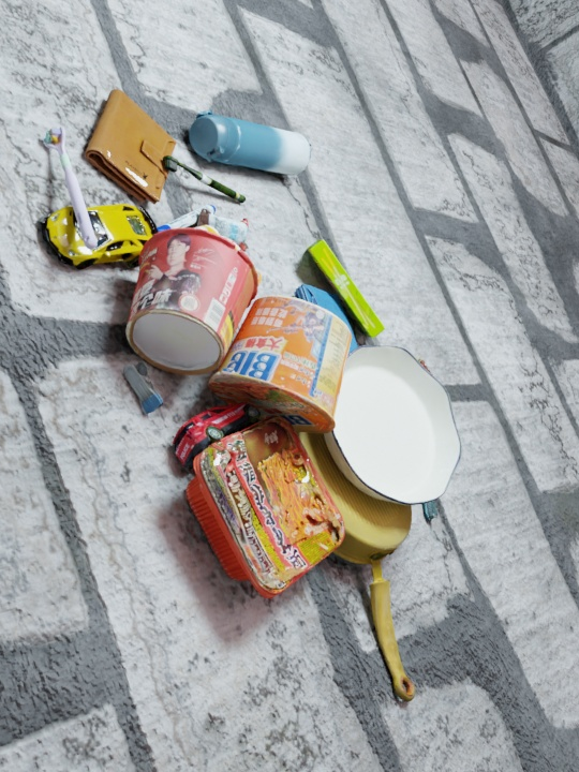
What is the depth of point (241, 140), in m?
1.36
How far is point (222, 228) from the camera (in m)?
1.27
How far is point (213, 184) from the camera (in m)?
1.28
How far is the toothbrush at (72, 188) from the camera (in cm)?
105.4
